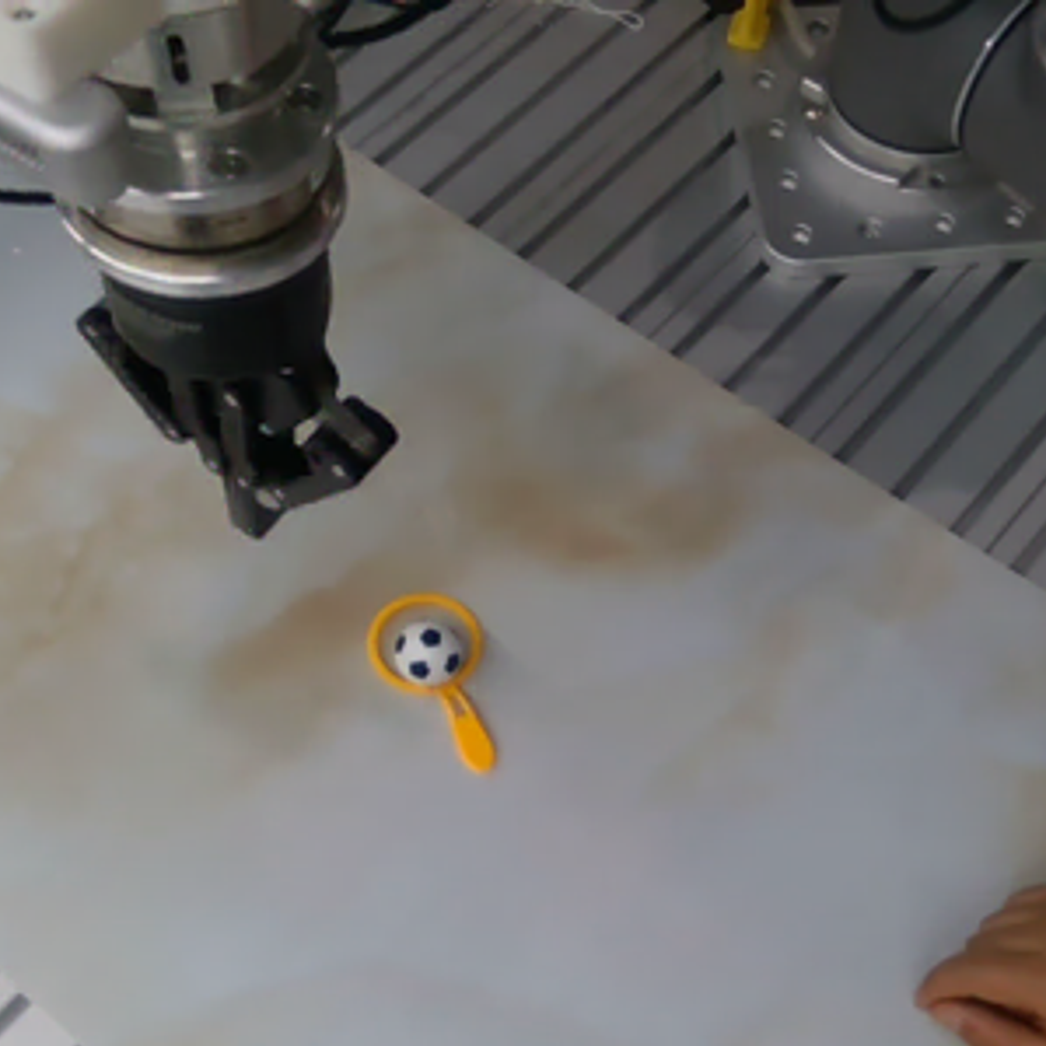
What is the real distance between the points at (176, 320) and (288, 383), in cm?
5.0
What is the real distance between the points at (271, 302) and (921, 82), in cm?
55.5
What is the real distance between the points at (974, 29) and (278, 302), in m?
0.549
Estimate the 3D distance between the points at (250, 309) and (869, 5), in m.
0.563
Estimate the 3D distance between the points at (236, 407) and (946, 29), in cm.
54.2
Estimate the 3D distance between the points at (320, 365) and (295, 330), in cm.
2.9
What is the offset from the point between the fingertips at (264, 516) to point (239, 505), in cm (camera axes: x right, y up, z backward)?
-0.6, 0.3, 2.0
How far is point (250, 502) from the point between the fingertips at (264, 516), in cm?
3.0
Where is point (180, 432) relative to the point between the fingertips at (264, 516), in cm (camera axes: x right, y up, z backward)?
-2.3, 2.9, 4.3
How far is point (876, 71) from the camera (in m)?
0.954
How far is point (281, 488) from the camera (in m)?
0.597
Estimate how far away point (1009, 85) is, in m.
0.890
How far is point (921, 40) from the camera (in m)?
0.916
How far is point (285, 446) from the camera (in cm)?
60.9
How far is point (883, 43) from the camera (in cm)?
93.6
